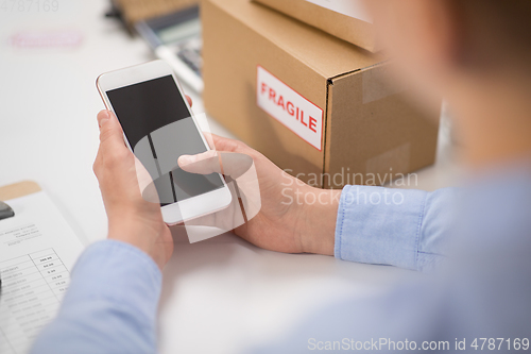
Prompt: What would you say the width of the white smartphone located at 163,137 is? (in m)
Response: ~0.056 m

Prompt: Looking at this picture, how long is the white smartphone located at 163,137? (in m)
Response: ~0.136 m

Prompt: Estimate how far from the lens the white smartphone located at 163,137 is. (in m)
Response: ~0.590 m

